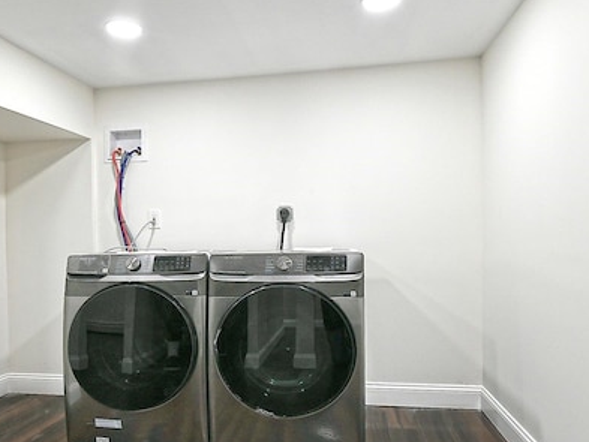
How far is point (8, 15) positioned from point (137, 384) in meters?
1.76

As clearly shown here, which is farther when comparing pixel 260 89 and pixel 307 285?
pixel 260 89

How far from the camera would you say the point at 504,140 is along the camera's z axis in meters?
2.46

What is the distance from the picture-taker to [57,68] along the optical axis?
2.72 m

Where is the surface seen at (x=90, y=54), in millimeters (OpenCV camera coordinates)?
(-1103, -895, 2550)

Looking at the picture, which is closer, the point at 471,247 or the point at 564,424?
the point at 564,424

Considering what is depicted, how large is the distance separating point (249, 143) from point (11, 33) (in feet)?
4.54

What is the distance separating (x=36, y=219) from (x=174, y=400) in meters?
1.69

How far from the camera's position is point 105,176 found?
309 cm

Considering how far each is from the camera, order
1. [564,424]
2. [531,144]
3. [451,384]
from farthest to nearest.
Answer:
1. [451,384]
2. [531,144]
3. [564,424]

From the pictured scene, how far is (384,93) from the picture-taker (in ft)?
9.57

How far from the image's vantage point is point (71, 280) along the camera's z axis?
2232 millimetres

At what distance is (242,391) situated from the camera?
2123mm

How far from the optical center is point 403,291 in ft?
9.44

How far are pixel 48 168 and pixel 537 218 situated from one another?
9.25 ft

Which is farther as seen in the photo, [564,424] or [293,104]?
[293,104]

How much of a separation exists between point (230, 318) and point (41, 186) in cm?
180

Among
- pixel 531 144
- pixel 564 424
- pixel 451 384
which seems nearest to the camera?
pixel 564 424

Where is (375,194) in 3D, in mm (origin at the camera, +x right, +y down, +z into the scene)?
(472, -157, 2911)

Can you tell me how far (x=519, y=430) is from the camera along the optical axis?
7.18 ft

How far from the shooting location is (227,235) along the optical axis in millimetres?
3004

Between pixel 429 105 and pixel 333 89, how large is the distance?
22.3 inches

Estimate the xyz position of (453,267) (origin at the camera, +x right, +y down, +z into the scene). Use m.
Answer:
(0.91, 0.27, 2.86)
